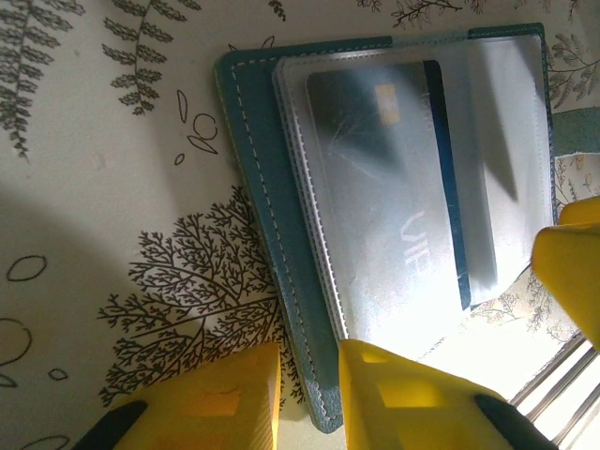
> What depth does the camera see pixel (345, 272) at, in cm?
9.7
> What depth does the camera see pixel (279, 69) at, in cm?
8.3
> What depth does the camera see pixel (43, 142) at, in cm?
6.7
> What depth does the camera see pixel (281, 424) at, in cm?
10.0
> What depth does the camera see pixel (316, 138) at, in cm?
8.9
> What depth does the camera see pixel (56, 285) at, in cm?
7.0
